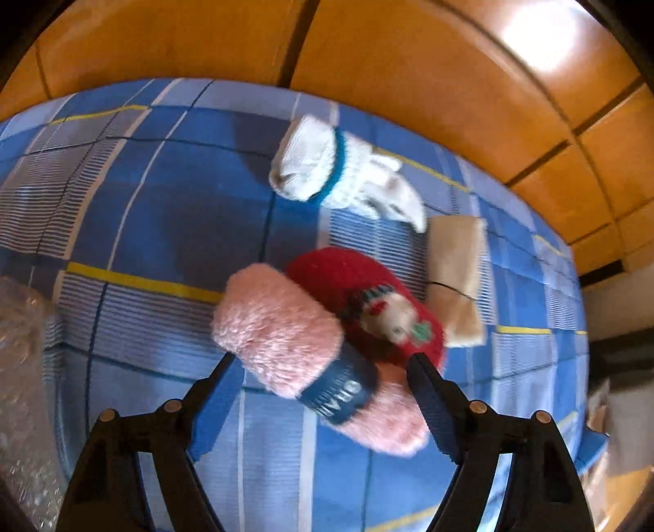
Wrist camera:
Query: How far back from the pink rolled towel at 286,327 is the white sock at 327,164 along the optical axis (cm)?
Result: The gap is 3.9 cm.
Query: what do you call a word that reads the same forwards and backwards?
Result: it's called a palindrome.
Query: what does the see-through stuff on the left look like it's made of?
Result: it looks like clear plastic bubble wrap.
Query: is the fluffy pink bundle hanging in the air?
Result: no, it's lying on the cloth.
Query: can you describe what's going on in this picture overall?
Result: a black two-fingered gripper is reaching over a surface covered in blue plaid cloth. a few soft bundles lie on it, including a fluffy pink one, a red one with a festive character, a white one and a beige one. there's shiny orange-brown panelling behind and some clear bubble wrap off to the left.
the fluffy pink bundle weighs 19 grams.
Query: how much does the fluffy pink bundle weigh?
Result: the fluffy pink bundle weighs 19 grams.
